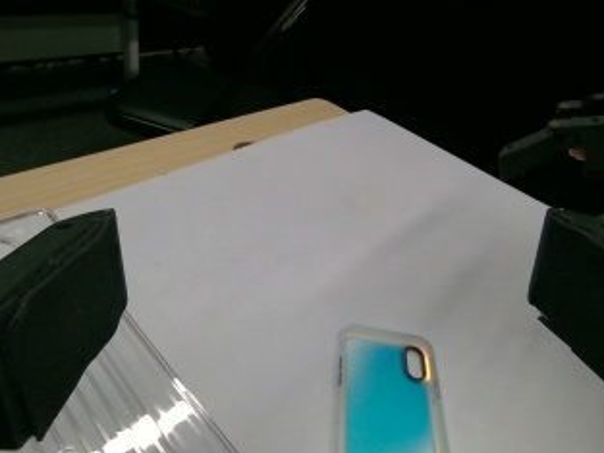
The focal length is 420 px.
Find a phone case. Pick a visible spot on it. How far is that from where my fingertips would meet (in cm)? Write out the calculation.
Where the fingertips would meet: at (336, 230), depth ≈ 11.2 cm
Phone case: at (390, 409), depth ≈ 29.5 cm
Ahead = object depth − fingertip depth = 29.5 − 11.2 = 18.3 cm
Right of the fingertips ≈ 5.5 cm
Down from the fingertips ≈ 13.0 cm
Total distance = √(ahead² + right² + down²) = √(18.3² + 5.5² + 13.0²) = 23.1 cm
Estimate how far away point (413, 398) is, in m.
0.306
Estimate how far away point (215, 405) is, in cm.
27.3
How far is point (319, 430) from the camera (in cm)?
27.5
